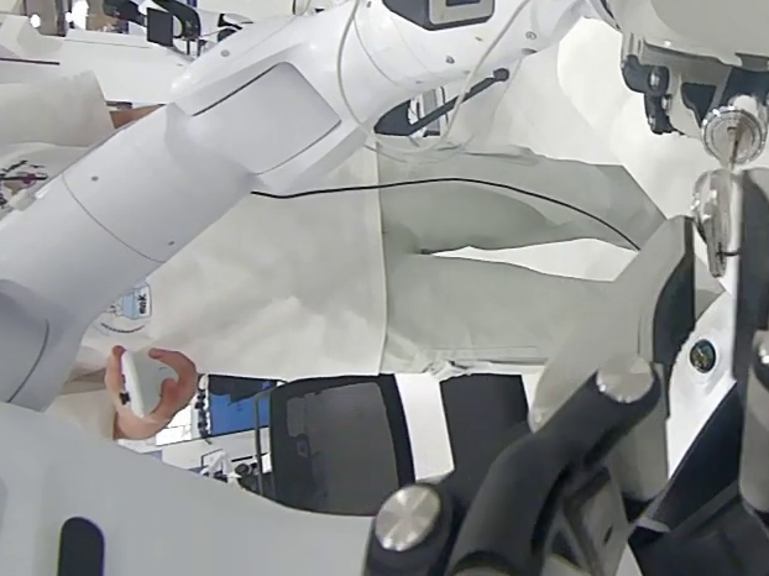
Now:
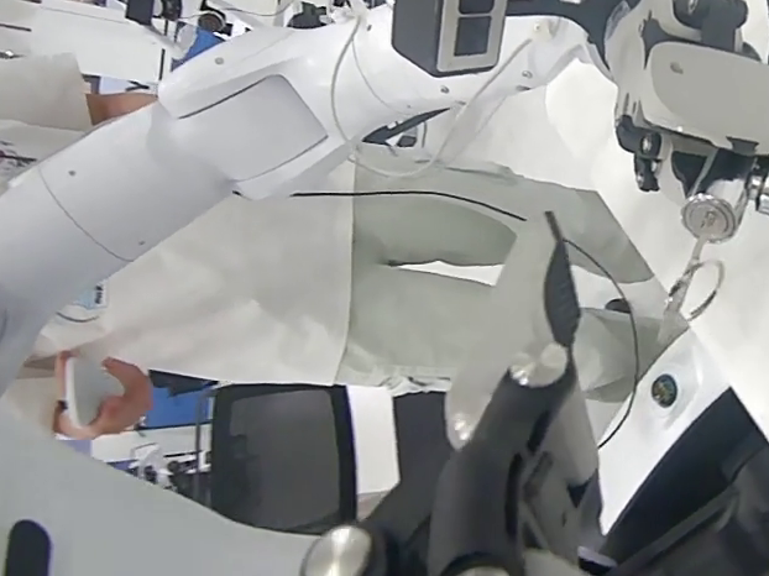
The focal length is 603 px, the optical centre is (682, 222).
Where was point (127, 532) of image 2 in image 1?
[181, 523]
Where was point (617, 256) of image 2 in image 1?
[644, 226]
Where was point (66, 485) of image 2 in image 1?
[118, 481]
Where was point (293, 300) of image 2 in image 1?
[331, 295]
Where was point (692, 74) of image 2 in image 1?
out of view
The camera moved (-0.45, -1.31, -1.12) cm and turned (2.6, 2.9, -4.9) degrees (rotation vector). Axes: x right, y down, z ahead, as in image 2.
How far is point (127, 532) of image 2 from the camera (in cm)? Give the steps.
Match in image 1: (181, 523)
Lens distortion: too large to triangulate
Estimated depth ~ 30.7 cm
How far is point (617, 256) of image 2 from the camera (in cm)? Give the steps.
Match in image 1: (644, 226)
Lens distortion: small
With the camera's turn undone = (644, 226) rotated by (-2.6, -2.9, 4.9) degrees = (612, 249)
Shift in y = 249 - 256 = -7 px, too small to triangulate
Estimated depth ~ 121.2 cm
